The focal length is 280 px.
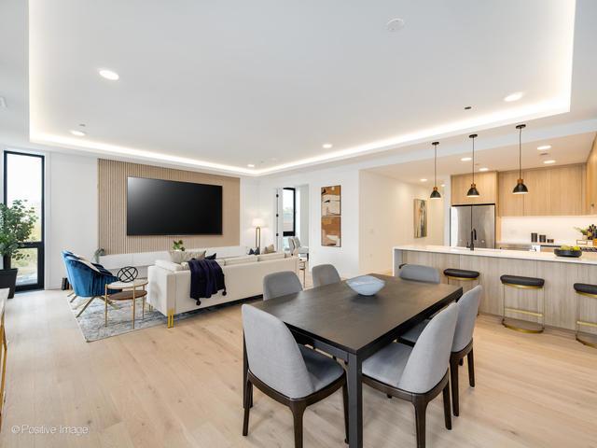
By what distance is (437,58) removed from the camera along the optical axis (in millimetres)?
2562

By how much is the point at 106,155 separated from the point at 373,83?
17.5 feet

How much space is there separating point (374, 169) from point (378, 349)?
536 cm

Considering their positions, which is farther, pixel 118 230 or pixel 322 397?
pixel 118 230

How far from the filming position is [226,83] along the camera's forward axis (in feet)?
10.0

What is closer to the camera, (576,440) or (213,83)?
(576,440)

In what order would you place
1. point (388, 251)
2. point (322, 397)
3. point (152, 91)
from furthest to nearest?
point (388, 251) → point (152, 91) → point (322, 397)

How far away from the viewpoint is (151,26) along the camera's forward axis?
7.10 ft

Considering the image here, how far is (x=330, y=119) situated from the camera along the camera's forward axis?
163 inches

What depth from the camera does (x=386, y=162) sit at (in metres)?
5.91

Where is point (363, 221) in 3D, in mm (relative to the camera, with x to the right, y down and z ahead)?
(1521, -55, 6547)

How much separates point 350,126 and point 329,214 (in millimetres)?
2884

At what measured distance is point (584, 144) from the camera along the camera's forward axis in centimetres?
421

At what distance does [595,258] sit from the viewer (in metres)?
3.26

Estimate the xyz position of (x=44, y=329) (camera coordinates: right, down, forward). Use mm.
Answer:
(-3190, 1317, 3502)

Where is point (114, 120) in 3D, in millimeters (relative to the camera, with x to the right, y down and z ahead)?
(-2733, -1529, 4141)

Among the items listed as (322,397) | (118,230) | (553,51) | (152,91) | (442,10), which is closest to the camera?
(322,397)

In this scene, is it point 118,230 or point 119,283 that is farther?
point 118,230

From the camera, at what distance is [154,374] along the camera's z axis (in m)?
2.49

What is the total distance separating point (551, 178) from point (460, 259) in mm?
3294

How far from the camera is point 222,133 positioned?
15.5ft

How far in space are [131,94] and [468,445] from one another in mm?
4453

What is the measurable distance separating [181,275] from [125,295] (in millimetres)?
803
